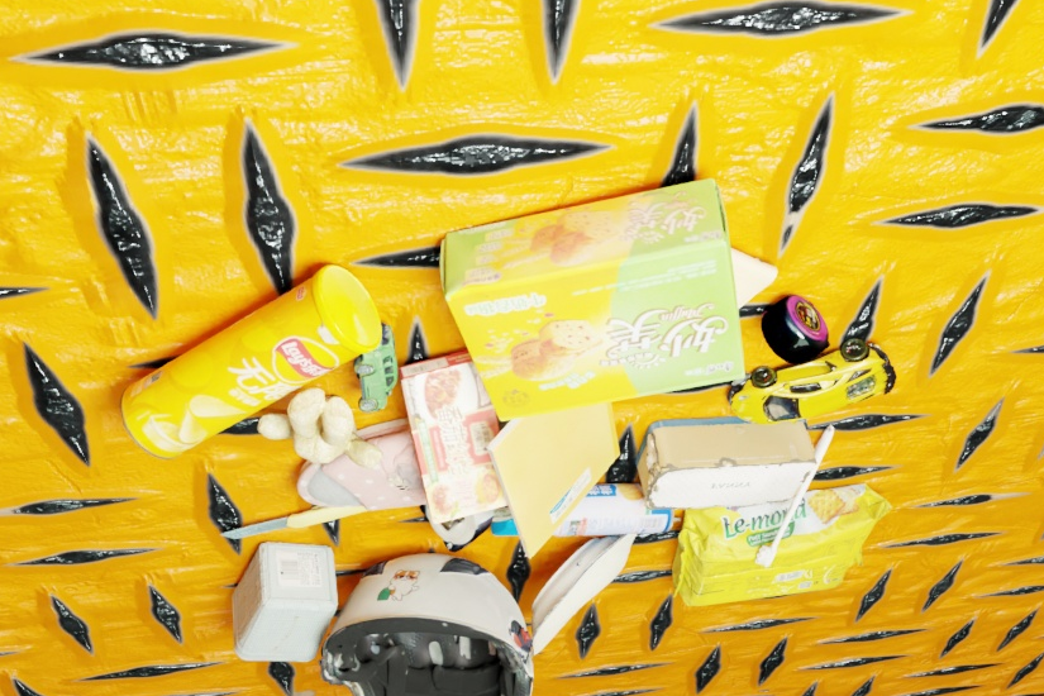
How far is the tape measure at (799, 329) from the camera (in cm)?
99.6
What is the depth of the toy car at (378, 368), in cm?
95.3
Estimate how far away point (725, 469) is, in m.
1.14
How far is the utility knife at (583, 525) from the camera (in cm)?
126.8
